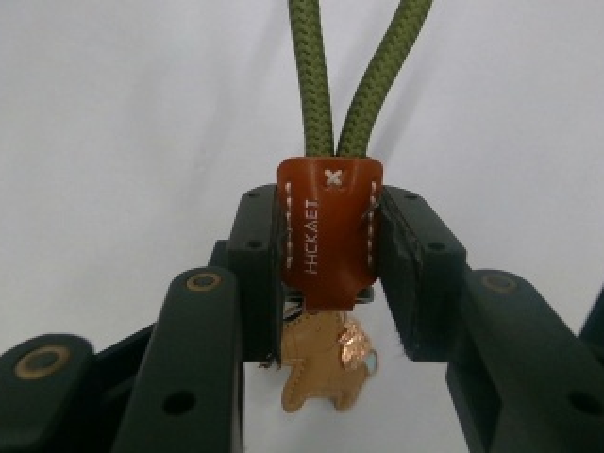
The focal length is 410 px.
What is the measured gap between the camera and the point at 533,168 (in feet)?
0.572

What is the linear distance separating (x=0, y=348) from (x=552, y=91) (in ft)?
0.804

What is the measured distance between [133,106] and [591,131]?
0.630 ft

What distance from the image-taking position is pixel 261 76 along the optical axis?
6.36 inches

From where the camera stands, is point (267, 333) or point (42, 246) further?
point (42, 246)

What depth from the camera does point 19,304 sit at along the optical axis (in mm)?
154

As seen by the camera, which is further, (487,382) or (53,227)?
(53,227)

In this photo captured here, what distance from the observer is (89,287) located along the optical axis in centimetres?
15.7

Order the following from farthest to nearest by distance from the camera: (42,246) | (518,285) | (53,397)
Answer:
(42,246), (518,285), (53,397)

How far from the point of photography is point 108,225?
15.7 centimetres

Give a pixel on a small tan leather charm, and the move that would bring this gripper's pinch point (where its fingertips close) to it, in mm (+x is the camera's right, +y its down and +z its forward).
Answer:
(325, 369), offset (4, 59, 50)

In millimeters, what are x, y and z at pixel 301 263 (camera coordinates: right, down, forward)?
(0, 8, 92)

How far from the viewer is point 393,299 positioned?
0.291ft

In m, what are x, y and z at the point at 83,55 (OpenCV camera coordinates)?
(-0.082, -0.065, 0.154)

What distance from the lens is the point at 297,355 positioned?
15.5 cm

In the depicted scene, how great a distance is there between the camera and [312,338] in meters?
0.153

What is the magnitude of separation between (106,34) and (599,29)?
0.204 meters
